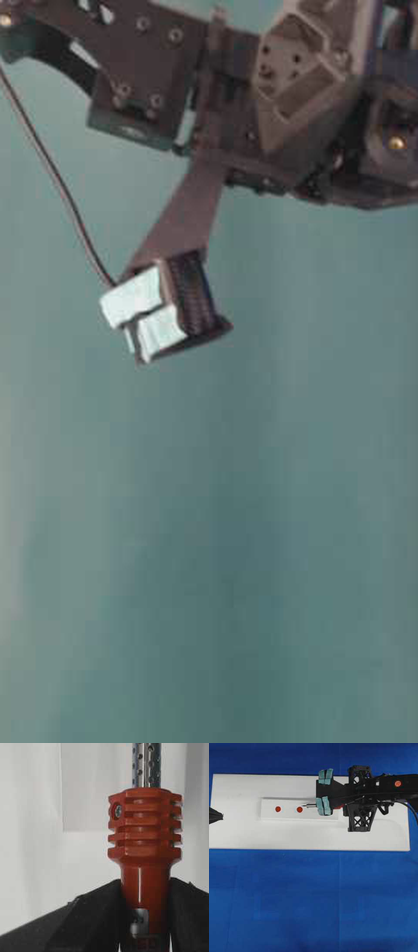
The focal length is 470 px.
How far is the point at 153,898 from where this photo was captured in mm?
145

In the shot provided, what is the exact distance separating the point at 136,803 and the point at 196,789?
0.348 feet

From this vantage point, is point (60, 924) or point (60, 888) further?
point (60, 888)

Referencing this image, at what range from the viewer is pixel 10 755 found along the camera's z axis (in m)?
0.234

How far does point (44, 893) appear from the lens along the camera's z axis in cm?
25.1

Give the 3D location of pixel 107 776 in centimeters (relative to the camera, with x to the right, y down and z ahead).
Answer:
(0.1, -3.3, 22.2)

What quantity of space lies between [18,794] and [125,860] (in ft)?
0.359

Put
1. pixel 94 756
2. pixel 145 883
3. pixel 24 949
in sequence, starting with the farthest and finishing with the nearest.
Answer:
pixel 94 756, pixel 145 883, pixel 24 949

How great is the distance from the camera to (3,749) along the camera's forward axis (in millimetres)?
233

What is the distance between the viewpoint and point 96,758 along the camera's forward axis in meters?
0.219

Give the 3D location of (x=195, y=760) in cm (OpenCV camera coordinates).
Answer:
(4.6, -4.4, 23.9)

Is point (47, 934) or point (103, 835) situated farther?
point (103, 835)

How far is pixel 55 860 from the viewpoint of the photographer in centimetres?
24.8

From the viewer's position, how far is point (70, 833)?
24.5cm

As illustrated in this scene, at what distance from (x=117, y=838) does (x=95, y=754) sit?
80 millimetres

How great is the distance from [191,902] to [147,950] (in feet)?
0.112

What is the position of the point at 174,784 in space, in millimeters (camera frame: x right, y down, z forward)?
(35, -32, 238)

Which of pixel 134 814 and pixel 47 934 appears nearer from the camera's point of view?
pixel 47 934

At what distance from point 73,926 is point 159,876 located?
0.175 feet

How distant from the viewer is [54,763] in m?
0.236

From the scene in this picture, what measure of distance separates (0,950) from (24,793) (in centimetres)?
16.6

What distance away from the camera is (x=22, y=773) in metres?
0.236

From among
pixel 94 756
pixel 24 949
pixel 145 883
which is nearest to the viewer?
pixel 24 949
